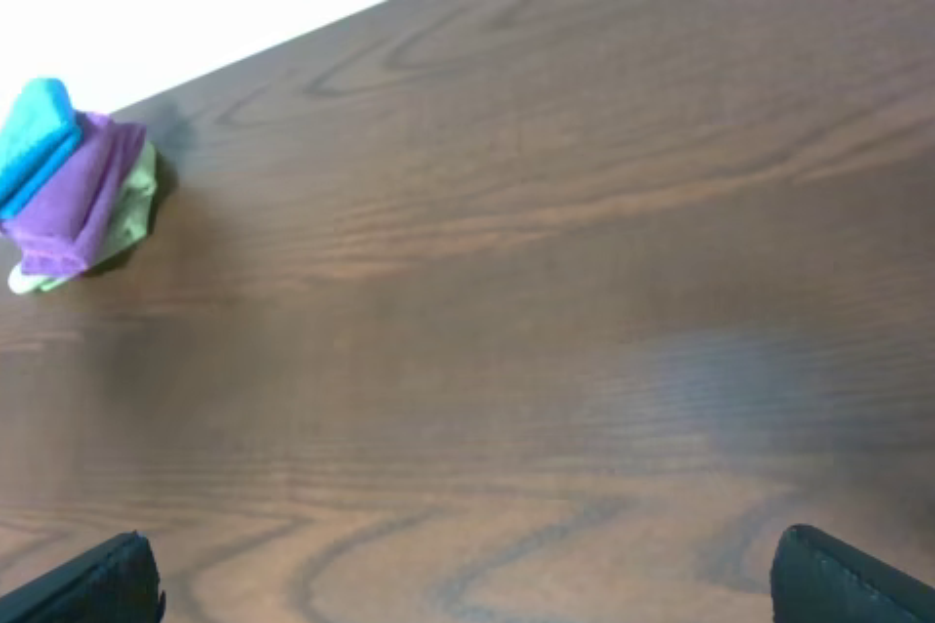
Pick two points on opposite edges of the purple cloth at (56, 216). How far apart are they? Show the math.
Actual size ≈ 16.5 cm
Endpoints: (33, 275), (98, 116)
Size in the image = √((98 − 33)² + (275 − 116)²) = 172 px
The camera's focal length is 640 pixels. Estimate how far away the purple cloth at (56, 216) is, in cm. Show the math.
Depth = focal length × actual size / size in the image = 640 × 16.5 / 172 = 61.4 cm
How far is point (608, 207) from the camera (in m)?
0.408
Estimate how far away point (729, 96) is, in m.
0.410
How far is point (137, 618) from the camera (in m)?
0.090
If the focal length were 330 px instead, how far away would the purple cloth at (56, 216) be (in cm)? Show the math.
Depth = focal length × actual size / size in the image = 330 × 16.5 / 172 = 31.7 cm
